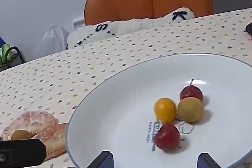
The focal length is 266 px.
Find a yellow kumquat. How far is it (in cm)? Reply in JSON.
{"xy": [164, 109], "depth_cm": 27.2}
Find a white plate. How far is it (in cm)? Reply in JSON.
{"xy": [238, 87], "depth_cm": 27.3}
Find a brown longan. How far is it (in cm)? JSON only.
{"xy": [191, 109], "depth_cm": 26.2}
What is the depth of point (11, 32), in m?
1.789
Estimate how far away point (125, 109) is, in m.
0.314
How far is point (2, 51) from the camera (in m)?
1.730
